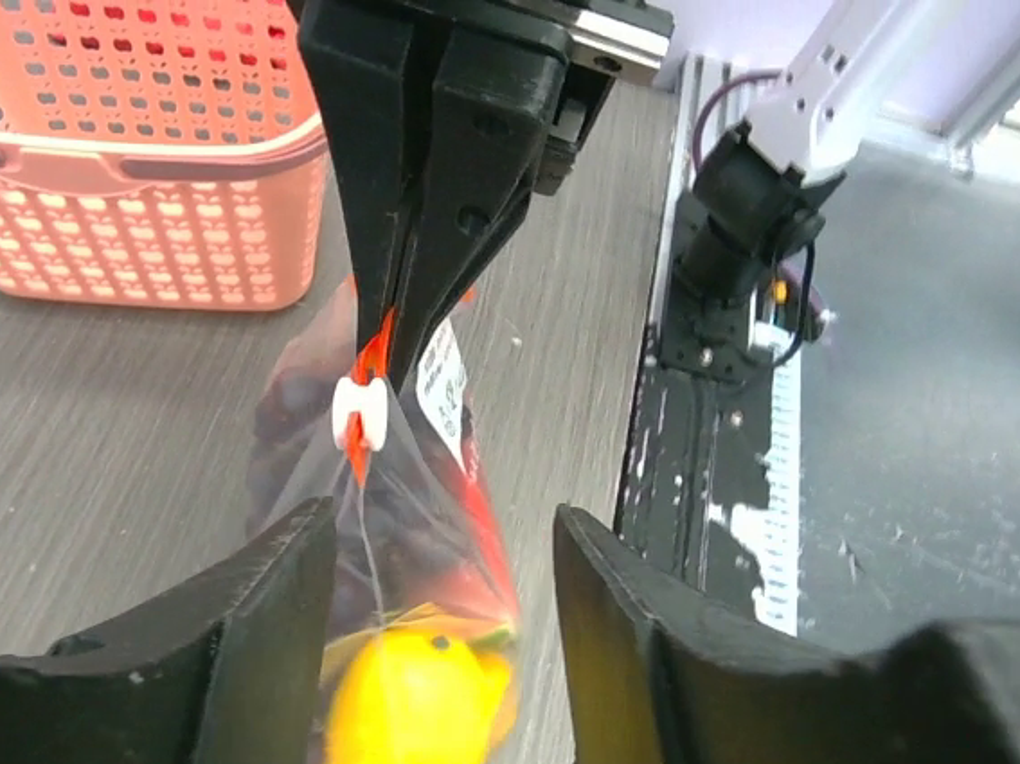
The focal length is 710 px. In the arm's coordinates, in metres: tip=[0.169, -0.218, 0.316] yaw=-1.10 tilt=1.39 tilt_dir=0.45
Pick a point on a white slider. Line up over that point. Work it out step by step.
White slider: pixel (357, 399)
Going straight down, the gripper lands at: (408, 644)
Offset right in the image ~ -0.021 m
Offset up in the image ~ 0.044 m
Image right, in the arm's axes = (cos(yaw), sin(yaw)) = (cos(-1.10), sin(-1.10)) = (0.454, -0.891)
Image up, in the arm's axes = (-sin(yaw), cos(yaw)) = (0.891, 0.454)
Move = offset right * image right + offset up * image up = -0.021 * (0.454, -0.891) + 0.044 * (0.891, 0.454) = (0.030, 0.039) m
Target = tip + move = (0.169, -0.218) + (0.030, 0.039) = (0.199, -0.179) m
Distance to move = sqrt(0.030**2 + 0.039**2) = 0.049 m
Lined up before moving (within 0.02 m)? 0.049 >= 0.02, so no
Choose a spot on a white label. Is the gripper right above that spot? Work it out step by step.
White label: pixel (441, 378)
Going straight down, the gripper lands at: (408, 644)
Offset right in the image ~ 0.008 m
Offset up in the image ~ 0.096 m
Image right, in the arm's axes = (cos(yaw), sin(yaw)) = (cos(-1.10), sin(-1.10)) = (0.454, -0.891)
Image up, in the arm's axes = (-sin(yaw), cos(yaw)) = (0.891, 0.454)
Move = offset right * image right + offset up * image up = 0.008 * (0.454, -0.891) + 0.096 * (0.891, 0.454) = (0.089, 0.036) m
Target = tip + move = (0.169, -0.218) + (0.089, 0.036) = (0.258, -0.182) m
Distance to move = sqrt(0.089**2 + 0.036**2) = 0.096 m
Lined up (within 0.02 m)? 0.096 >= 0.02, so no
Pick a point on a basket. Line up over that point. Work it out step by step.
Basket: pixel (110, 151)
Going straight down, the gripper lands at: (408, 644)
Offset right in the image ~ -0.162 m
Offset up in the image ~ 0.244 m
Image right, in the arm's axes = (cos(yaw), sin(yaw)) = (cos(-1.10), sin(-1.10)) = (0.454, -0.891)
Image up, in the arm's axes = (-sin(yaw), cos(yaw)) = (0.891, 0.454)
Move = offset right * image right + offset up * image up = -0.162 * (0.454, -0.891) + 0.244 * (0.891, 0.454) = (0.144, 0.255) m
Target = tip + move = (0.169, -0.218) + (0.144, 0.255) = (0.313, 0.037) m
Distance to move = sqrt(0.144**2 + 0.255**2) = 0.293 m
Lined up before moving (within 0.02 m)? 0.293 >= 0.02, so no
